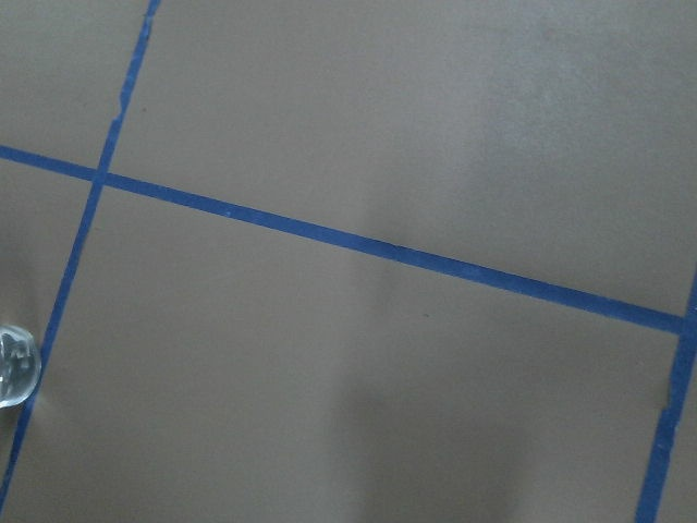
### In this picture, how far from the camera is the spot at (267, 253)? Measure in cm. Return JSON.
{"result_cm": 34.0}

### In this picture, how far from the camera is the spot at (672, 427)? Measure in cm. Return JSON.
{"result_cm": 27.2}

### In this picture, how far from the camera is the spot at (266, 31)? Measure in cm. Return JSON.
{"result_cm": 35.9}

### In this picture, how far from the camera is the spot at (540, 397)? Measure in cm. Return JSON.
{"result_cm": 28.9}

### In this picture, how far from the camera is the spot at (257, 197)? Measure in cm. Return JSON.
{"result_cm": 34.6}

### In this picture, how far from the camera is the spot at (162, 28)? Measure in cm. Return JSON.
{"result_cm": 38.2}

